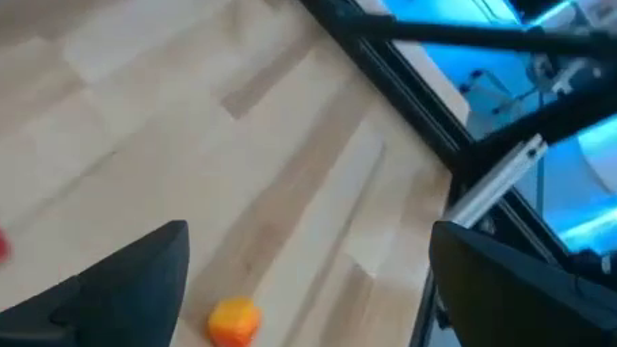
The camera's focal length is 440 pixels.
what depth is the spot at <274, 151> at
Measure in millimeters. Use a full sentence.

Looking through the camera, the spot at <274, 151> is about 369 millimeters away.

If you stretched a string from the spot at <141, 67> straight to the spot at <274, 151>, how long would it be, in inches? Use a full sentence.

The actual distance between the spot at <141, 67> and the spot at <274, 151> is close to 4.9 inches.

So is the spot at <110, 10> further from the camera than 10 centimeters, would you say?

yes

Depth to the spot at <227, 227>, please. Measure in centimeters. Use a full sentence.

In camera coordinates, the spot at <227, 227> has a depth of 30.5 centimeters.

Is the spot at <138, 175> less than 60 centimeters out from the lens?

yes

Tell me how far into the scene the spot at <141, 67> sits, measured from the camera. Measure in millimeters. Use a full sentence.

The camera is separated from the spot at <141, 67> by 315 millimeters.

